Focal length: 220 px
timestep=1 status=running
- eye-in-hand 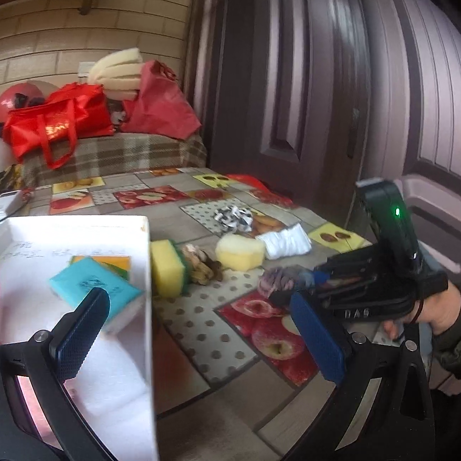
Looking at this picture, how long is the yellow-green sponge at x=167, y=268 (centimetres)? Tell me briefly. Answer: 6.2cm, roughly.
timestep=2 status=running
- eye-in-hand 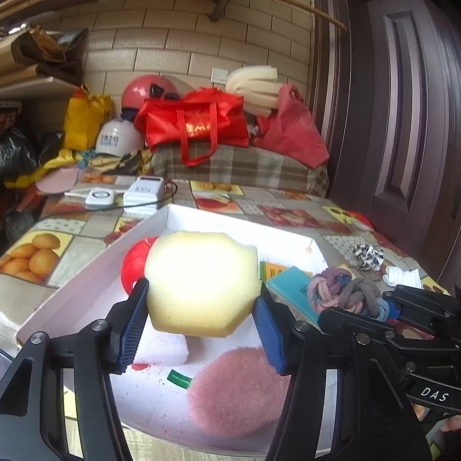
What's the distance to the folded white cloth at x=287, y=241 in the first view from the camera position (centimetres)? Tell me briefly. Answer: 31.2cm or so.
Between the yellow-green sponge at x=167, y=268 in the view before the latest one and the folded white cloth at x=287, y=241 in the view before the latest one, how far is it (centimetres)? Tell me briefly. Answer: ~19.7cm
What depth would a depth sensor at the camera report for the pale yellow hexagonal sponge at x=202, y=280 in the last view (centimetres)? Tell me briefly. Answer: 10.6cm from the camera.
